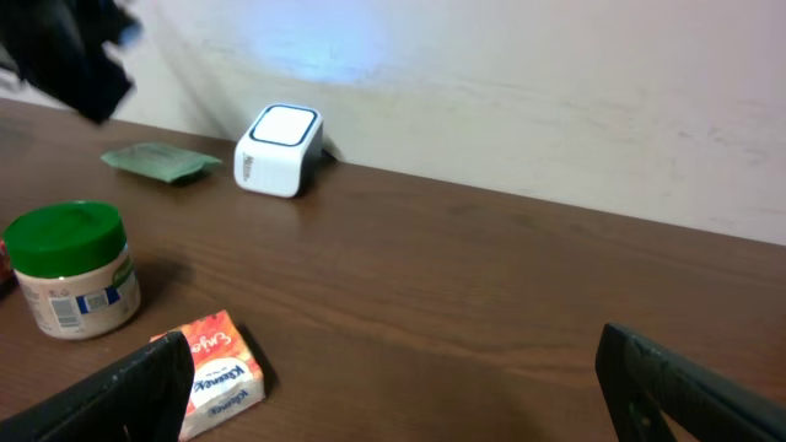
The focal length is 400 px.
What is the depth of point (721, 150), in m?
0.521
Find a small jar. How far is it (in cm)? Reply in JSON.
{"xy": [66, 246], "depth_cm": 25.0}
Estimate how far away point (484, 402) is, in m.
0.281
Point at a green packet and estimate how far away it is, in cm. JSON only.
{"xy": [162, 161], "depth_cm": 51.7}
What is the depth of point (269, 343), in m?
0.304
